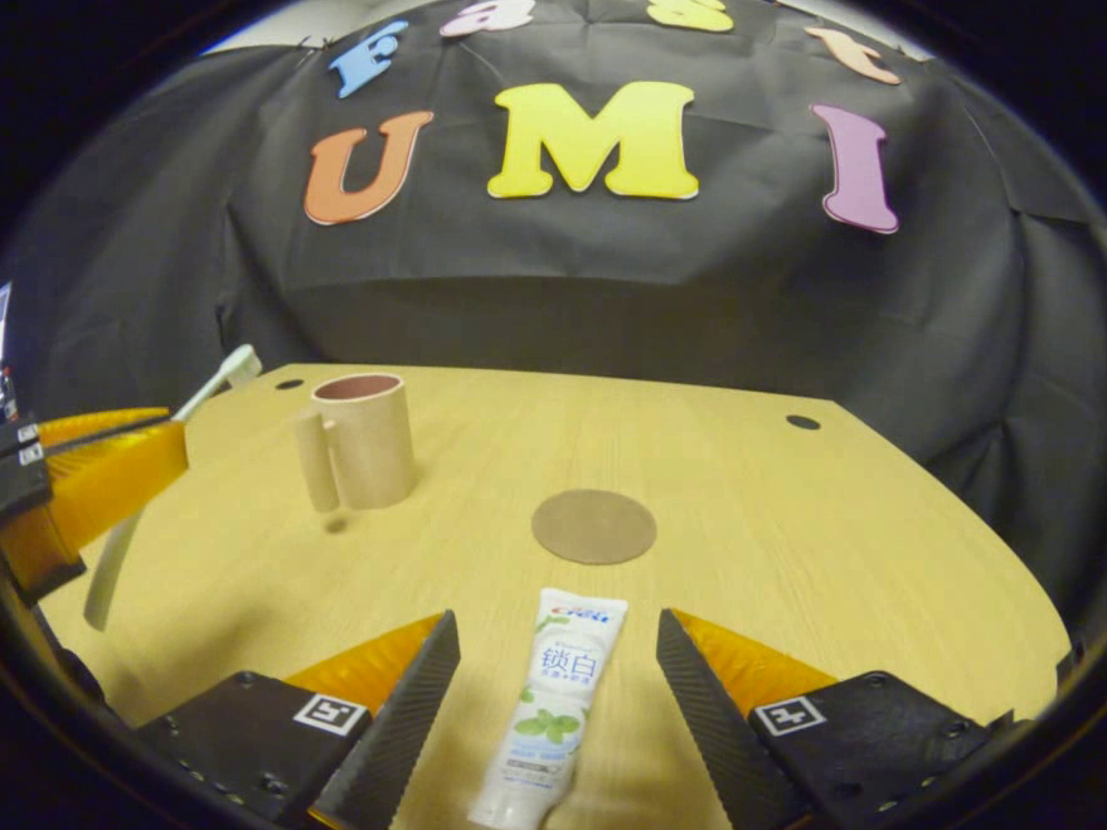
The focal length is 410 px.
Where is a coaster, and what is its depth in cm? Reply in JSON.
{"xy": [593, 525], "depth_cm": 29.0}
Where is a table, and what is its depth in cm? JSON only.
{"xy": [838, 540], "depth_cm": 26.7}
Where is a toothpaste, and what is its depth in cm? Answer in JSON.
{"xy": [552, 718], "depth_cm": 12.4}
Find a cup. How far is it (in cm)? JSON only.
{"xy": [367, 438], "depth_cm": 26.4}
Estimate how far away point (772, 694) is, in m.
0.08
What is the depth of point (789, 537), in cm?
27.6
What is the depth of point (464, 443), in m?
0.41
